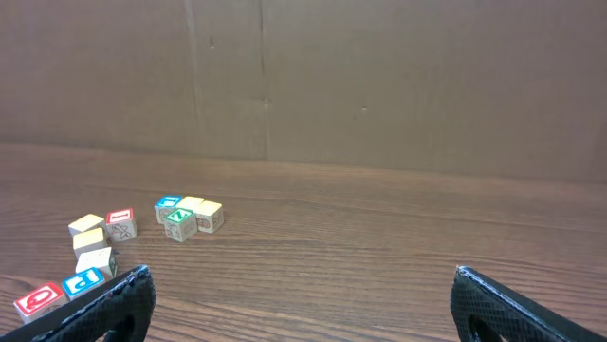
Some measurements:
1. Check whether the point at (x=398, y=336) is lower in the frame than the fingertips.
Yes.
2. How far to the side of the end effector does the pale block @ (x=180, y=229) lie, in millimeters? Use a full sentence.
For the fingers to line up with the pale block @ (x=180, y=229), the hand should shift 158mm left.
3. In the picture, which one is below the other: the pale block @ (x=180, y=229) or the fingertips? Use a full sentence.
The fingertips appear below the pale block @ (x=180, y=229) in the picture.
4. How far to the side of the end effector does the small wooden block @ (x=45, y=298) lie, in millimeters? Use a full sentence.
For the fingers to line up with the small wooden block @ (x=45, y=298), the hand should shift 238mm left.
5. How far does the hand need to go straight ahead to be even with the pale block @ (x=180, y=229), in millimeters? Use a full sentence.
Looking down the gripper's axis, the fingertips are behind the pale block @ (x=180, y=229) by 257mm.
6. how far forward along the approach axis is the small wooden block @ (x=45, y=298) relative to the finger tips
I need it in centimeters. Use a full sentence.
To be level with the small wooden block @ (x=45, y=298), the gripper must still advance 13.4cm.
